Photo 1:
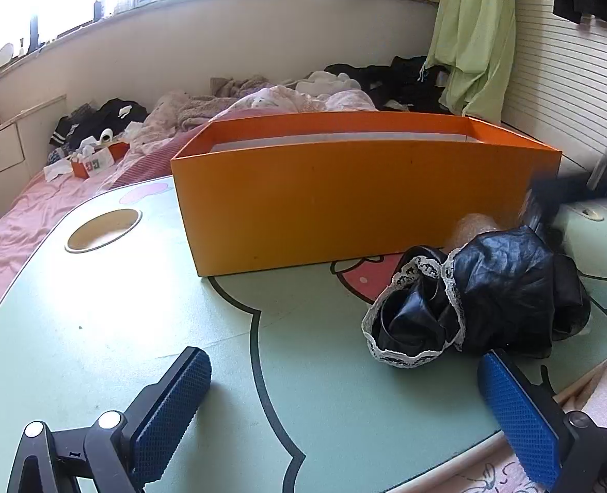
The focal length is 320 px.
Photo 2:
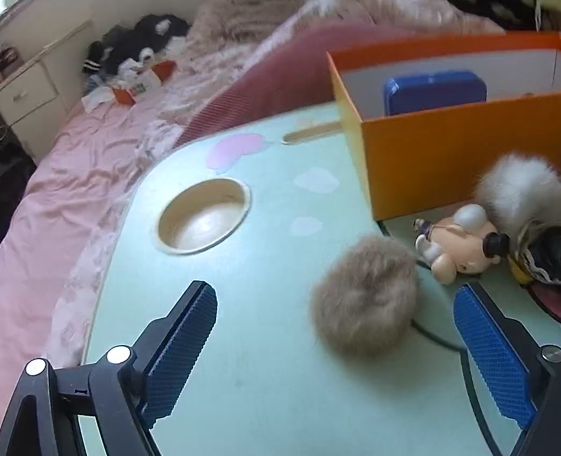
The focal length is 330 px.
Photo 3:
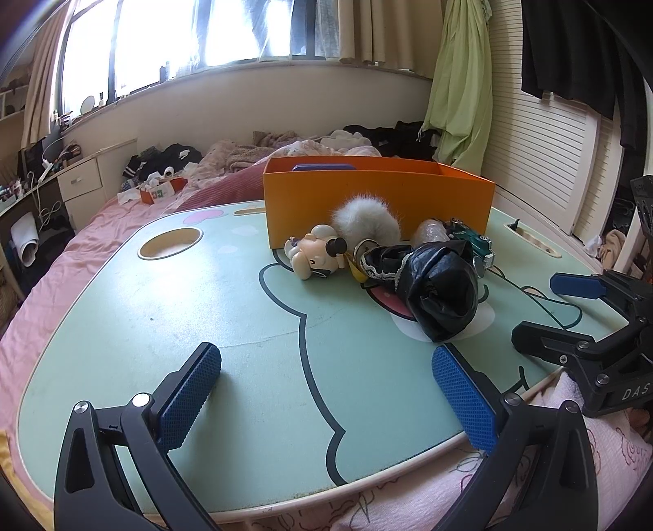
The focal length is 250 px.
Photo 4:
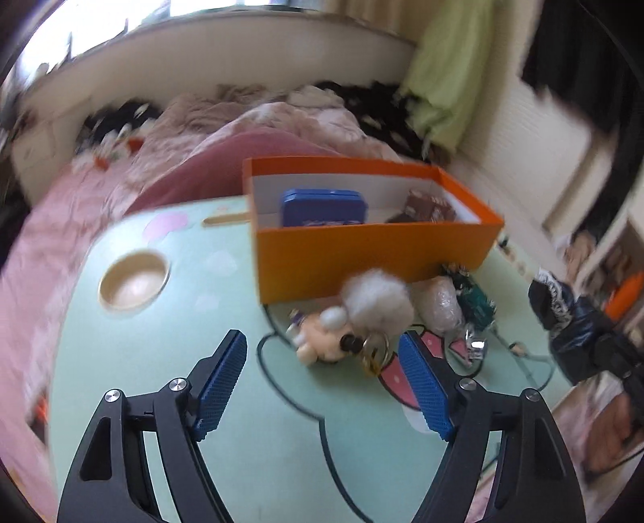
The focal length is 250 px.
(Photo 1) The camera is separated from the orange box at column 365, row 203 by 16.5 cm.
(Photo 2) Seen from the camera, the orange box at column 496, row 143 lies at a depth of 14.7 cm.
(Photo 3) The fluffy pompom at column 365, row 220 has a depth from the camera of 16.6 cm.
